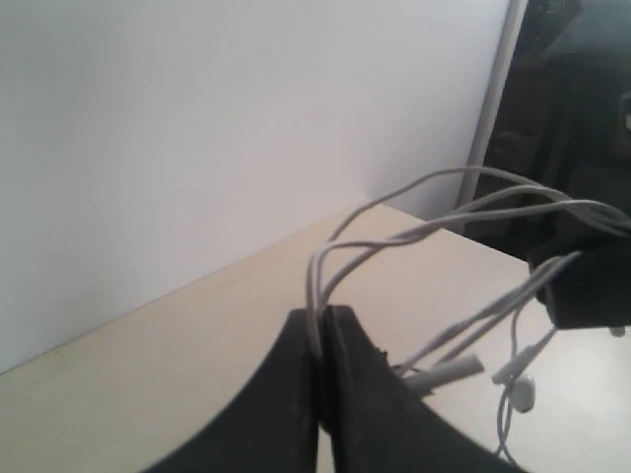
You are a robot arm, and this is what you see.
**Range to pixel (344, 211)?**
92.8 cm

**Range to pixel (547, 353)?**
64.4 cm

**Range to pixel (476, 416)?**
53.8 cm

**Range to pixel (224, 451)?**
6.3 cm

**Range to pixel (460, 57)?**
105.7 cm

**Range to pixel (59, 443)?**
45.4 cm

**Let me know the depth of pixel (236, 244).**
72.5 cm

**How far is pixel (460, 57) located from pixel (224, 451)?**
111.1 cm

